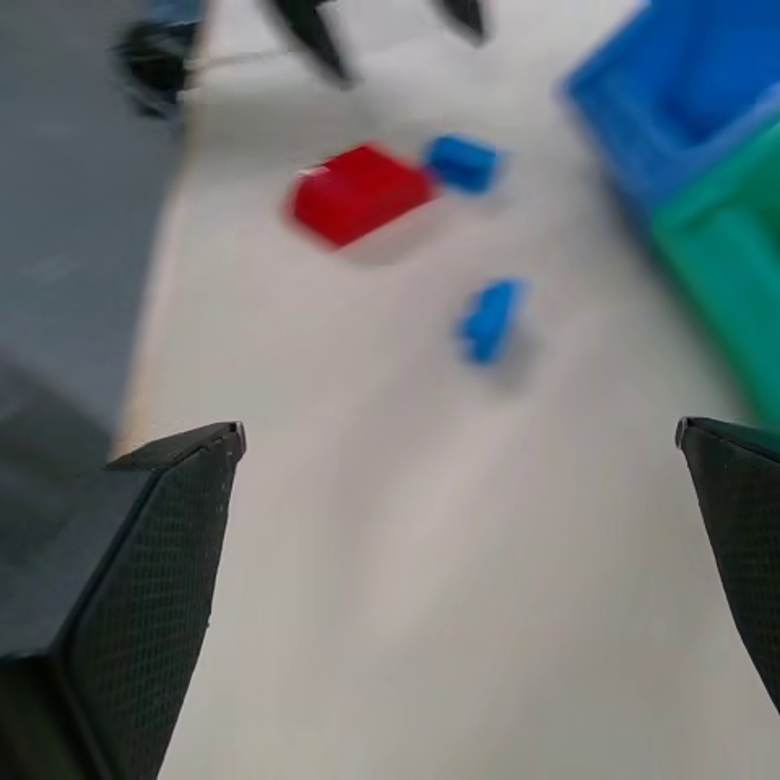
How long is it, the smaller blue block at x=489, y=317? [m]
0.031 metres
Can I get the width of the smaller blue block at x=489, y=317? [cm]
1.7 centimetres
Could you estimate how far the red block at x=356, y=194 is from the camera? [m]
0.259 metres
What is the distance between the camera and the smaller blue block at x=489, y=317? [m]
0.219 metres
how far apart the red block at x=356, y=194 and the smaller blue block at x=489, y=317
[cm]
8.4 centimetres
